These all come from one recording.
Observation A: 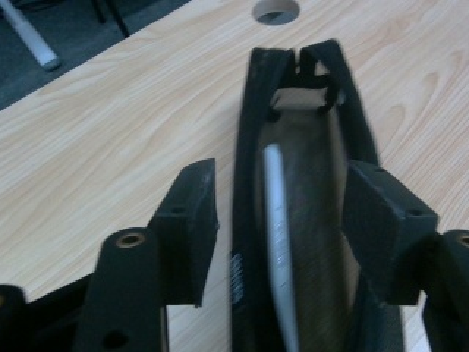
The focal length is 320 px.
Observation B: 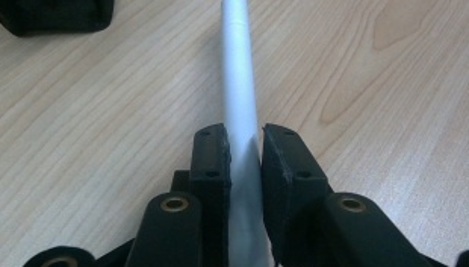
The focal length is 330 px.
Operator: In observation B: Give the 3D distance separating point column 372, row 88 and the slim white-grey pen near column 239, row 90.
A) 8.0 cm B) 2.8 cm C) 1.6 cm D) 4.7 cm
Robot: A
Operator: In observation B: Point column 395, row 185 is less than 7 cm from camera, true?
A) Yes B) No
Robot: B
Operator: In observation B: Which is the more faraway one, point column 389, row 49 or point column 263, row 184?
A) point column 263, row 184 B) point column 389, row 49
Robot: B
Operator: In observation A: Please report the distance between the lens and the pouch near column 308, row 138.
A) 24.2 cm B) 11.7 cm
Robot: A
